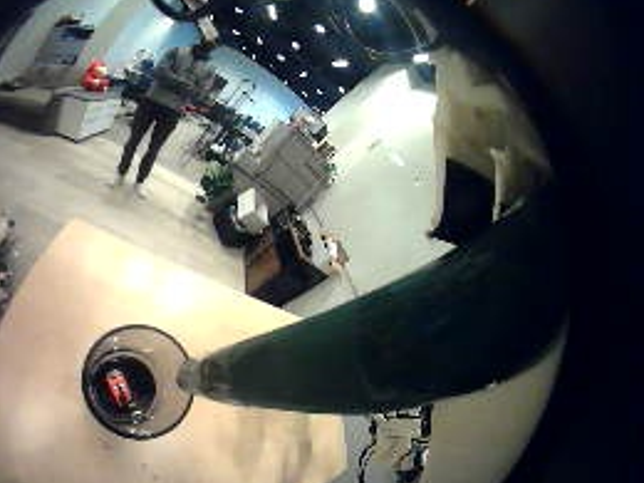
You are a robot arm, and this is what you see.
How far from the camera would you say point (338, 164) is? The camera sees point (338, 164) at a depth of 260.0 cm.
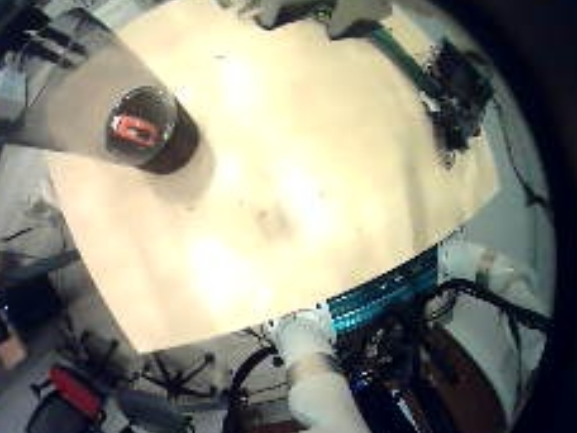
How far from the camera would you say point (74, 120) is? The camera sees point (74, 120) at a depth of 7.3 cm.
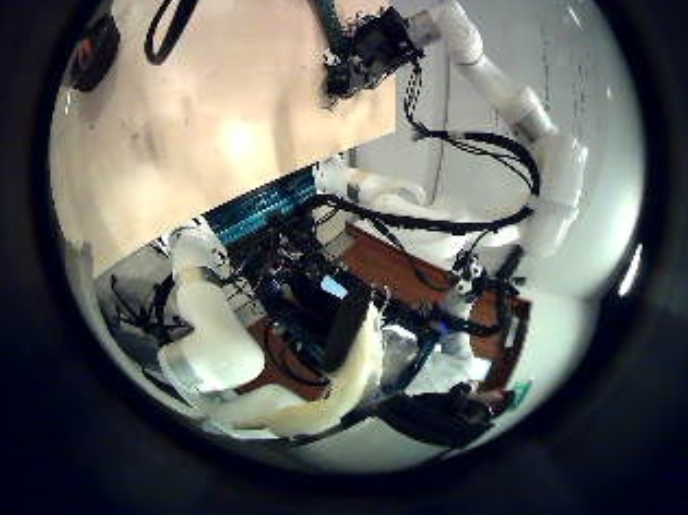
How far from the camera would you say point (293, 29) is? The camera sees point (293, 29) at a depth of 9.9 cm.
